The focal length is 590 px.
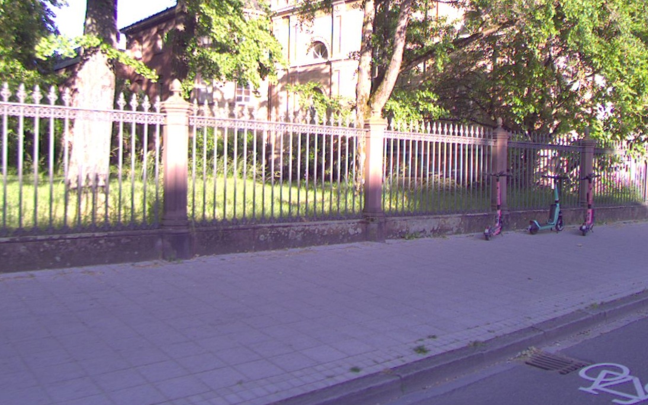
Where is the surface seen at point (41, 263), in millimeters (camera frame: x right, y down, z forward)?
(-3262, 671, 6725)

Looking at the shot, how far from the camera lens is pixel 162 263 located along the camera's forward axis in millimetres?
7298

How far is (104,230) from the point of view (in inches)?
282

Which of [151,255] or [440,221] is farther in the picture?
[440,221]

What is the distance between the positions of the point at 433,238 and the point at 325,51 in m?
26.1

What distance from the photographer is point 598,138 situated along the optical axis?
15641 millimetres

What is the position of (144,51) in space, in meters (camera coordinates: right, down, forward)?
(-11.59, -9.41, 37.20)

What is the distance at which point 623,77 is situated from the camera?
580 inches

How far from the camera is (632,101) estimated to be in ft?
56.7

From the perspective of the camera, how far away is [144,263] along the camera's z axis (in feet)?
23.5

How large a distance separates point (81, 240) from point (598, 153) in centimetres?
1346

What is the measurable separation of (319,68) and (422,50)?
17.5 meters

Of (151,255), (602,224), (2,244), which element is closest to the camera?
(2,244)

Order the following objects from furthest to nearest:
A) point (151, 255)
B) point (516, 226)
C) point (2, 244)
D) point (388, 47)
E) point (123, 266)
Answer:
1. point (388, 47)
2. point (516, 226)
3. point (151, 255)
4. point (123, 266)
5. point (2, 244)

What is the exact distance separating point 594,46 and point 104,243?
11.8m

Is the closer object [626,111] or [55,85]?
[55,85]

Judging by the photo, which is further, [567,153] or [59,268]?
[567,153]

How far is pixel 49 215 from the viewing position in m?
7.81

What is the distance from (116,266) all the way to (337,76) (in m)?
24.6

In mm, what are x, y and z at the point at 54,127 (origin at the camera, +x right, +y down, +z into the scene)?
(-3197, -850, 6818)

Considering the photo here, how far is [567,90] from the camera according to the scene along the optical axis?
1918 centimetres

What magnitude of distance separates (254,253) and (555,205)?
7.11 metres

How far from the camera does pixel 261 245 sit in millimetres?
8652
